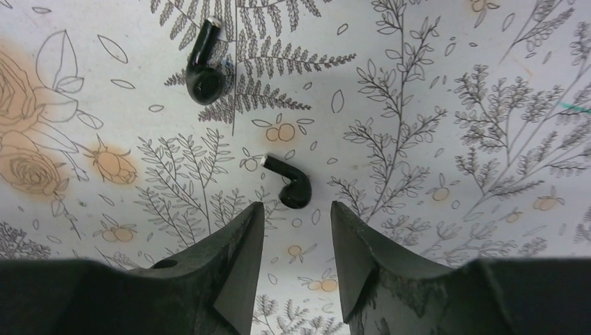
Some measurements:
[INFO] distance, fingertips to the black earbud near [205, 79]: 7.3 cm
